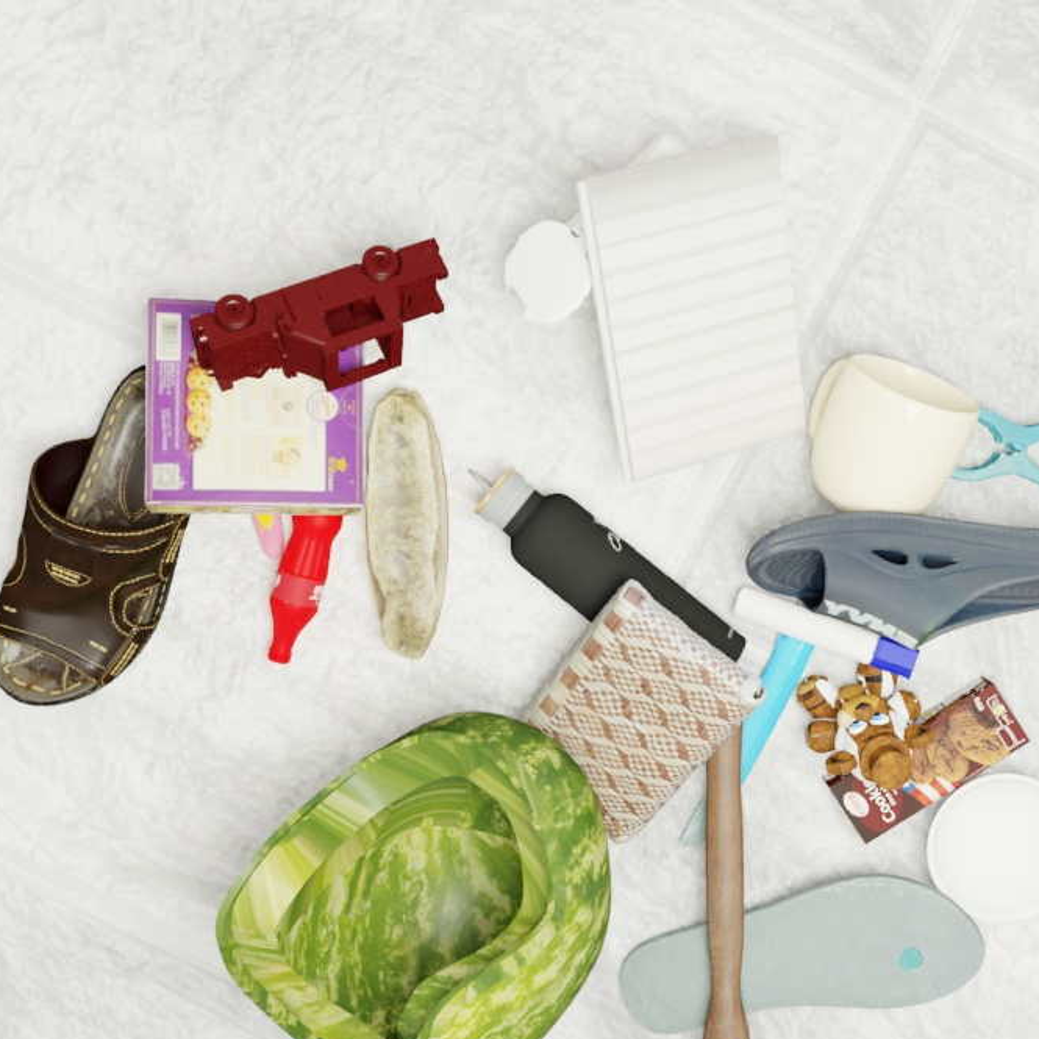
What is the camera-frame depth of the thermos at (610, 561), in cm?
102.2
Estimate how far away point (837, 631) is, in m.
1.016
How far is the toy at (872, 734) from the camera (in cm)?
101.3
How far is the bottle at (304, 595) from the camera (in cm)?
103.5
